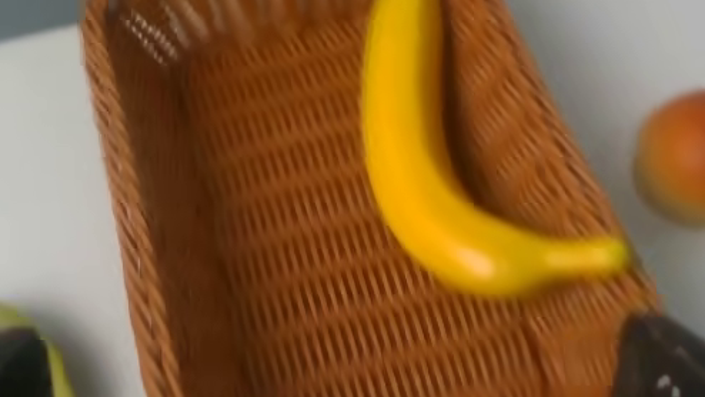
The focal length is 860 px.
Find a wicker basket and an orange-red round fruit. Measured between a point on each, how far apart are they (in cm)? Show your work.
Wicker basket: at (301, 352), depth ≈ 38.3 cm
Orange-red round fruit: at (692, 144), depth ≈ 39.5 cm
Gap across the image ≈ 19.9 cm
Depth gap = 39.5 − 38.3 = 1.2 cm
Distance = √(gap across the image² + depth gap²) = √(19.9² + 1.2²) = 19.9 cm
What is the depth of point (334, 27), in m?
0.469
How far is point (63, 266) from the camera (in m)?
0.425
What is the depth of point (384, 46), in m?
0.417
